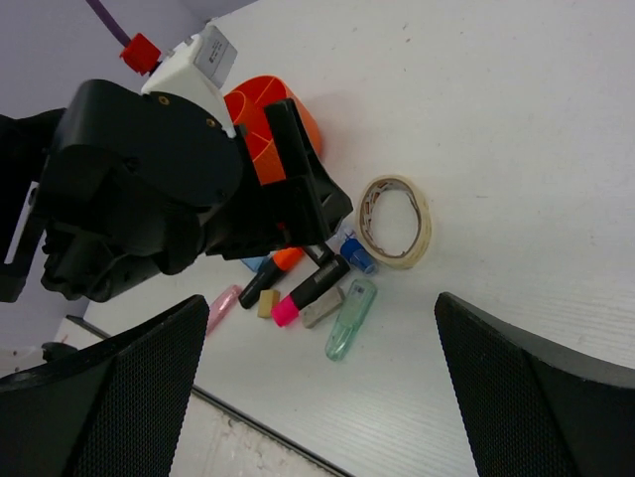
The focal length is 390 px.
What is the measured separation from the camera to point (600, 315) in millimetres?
281

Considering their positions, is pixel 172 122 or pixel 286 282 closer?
pixel 172 122

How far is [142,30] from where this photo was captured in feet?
2.745

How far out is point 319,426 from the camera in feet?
1.239

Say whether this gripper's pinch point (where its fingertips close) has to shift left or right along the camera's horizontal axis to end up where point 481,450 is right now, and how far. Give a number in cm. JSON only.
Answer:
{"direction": "right", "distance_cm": 4.4}

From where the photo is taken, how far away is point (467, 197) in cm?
37.3

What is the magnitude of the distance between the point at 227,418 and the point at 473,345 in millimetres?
403

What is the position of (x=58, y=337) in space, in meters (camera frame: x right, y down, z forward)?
(-0.525, 0.182, 0.758)

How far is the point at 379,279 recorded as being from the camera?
399 mm

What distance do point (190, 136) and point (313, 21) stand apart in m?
0.558

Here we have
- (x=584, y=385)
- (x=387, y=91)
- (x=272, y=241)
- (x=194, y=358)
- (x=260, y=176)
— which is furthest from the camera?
(x=387, y=91)

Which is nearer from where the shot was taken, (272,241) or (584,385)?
(584,385)

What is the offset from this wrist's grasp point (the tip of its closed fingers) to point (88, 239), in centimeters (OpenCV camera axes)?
(-10.8, -2.0, 2.9)

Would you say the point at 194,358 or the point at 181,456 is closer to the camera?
the point at 194,358

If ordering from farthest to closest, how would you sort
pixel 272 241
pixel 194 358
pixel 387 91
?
1. pixel 387 91
2. pixel 272 241
3. pixel 194 358

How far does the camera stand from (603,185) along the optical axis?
0.309m

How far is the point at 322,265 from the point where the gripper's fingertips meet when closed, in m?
0.285

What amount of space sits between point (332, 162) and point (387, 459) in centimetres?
33.5

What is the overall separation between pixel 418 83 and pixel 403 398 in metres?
0.348

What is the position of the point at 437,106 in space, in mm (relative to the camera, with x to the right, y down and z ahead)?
(124, -153, 432)

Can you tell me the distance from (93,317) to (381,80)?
2.144 ft

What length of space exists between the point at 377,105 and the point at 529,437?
45.8cm

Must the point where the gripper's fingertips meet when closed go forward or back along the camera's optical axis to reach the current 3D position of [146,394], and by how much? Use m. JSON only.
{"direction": "back", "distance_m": 0.053}

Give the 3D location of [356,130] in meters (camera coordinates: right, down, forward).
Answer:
(0.039, -0.143, 0.492)

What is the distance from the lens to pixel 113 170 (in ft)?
0.517

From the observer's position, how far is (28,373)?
0.073 metres

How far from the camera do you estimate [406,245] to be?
39.4 cm
